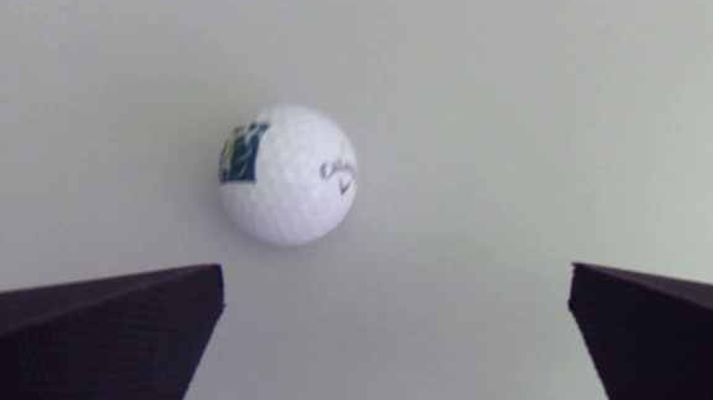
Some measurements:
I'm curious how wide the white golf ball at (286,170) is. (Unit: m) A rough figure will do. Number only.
0.04
